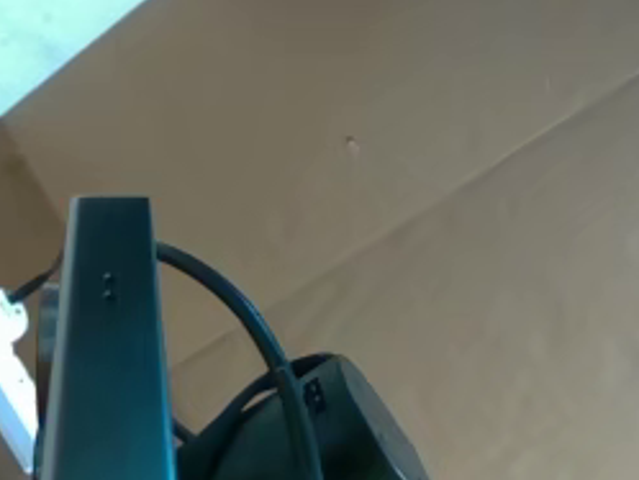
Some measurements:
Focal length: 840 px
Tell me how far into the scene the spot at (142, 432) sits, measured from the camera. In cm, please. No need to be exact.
8 cm
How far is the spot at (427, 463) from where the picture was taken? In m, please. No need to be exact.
1.05 m
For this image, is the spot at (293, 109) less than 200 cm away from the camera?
yes
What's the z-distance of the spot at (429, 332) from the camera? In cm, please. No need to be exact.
105 cm
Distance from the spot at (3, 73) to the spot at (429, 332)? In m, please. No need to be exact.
0.61 m
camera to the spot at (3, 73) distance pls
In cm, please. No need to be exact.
100 cm
